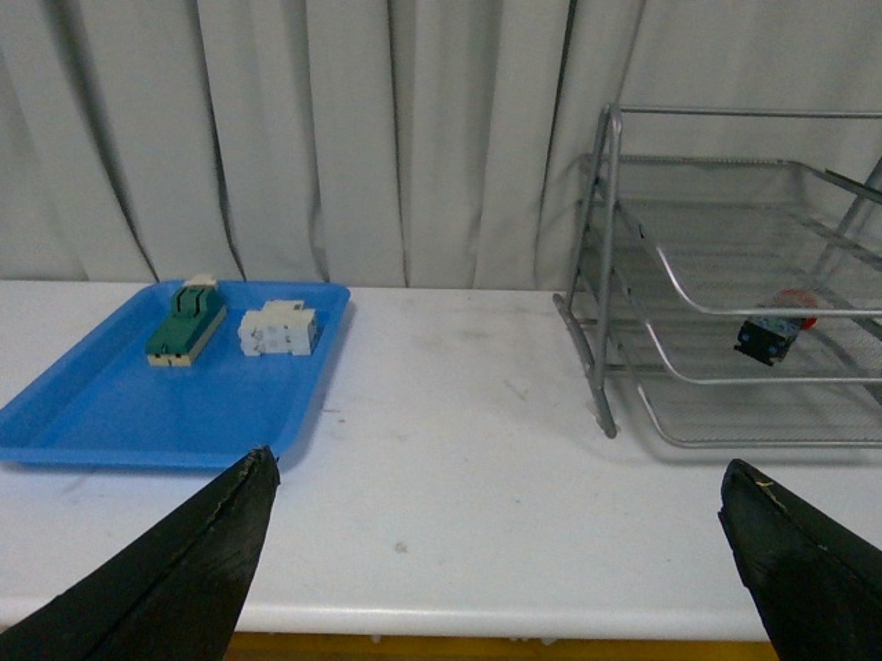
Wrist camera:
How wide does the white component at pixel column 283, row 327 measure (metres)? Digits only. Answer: 0.082
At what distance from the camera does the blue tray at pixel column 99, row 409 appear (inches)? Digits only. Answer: 20.7
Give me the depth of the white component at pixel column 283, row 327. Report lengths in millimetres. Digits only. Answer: 590
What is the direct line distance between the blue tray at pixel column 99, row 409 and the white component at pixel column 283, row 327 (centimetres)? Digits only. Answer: 19.0
